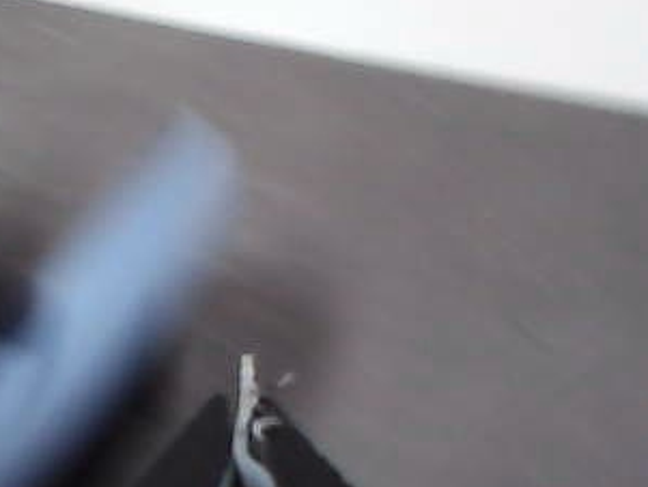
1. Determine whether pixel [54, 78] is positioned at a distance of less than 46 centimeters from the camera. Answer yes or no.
No
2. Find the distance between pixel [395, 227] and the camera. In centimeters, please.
58.5 centimeters
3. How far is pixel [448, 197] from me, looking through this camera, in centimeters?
61.6 centimeters
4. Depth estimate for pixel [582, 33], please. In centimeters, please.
70.3 centimeters
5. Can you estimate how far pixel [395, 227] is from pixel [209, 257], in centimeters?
11.6 centimeters
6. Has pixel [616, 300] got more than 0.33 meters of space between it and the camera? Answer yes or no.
Yes
